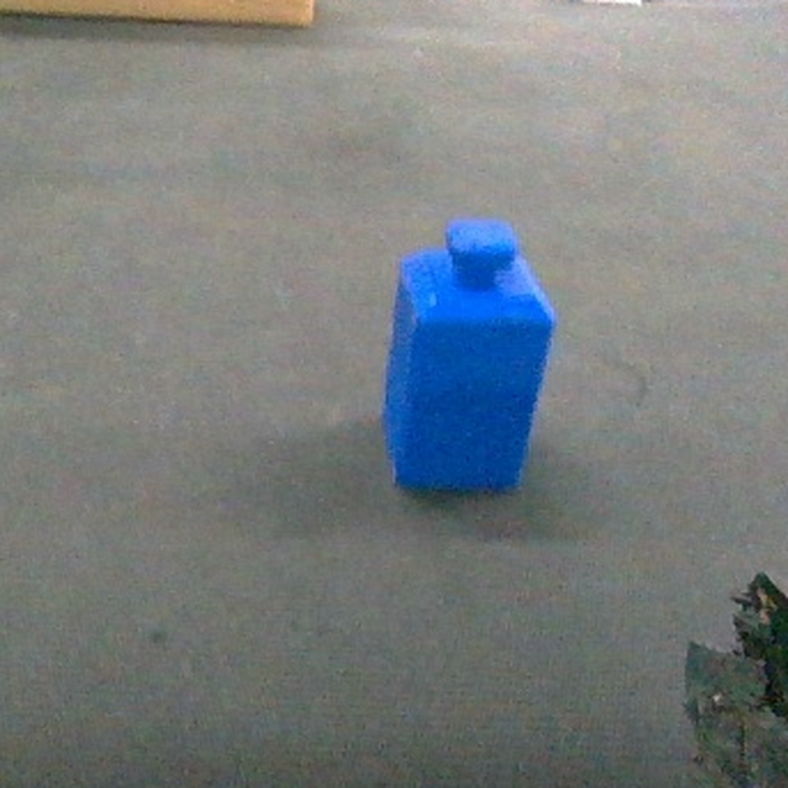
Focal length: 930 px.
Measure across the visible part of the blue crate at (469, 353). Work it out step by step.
Physical span ≈ 9.6 cm
Endpoints: (456, 487), (484, 220)
Span in pixels = √((484 − 456)² + (487 − 220)²) = 268 px
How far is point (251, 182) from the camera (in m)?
0.623
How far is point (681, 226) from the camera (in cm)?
57.7
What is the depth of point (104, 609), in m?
0.287
